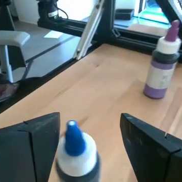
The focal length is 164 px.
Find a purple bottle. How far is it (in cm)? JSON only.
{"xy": [161, 68], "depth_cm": 23.7}
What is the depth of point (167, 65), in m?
0.231
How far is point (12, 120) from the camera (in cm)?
25.8
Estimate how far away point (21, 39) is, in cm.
65.4
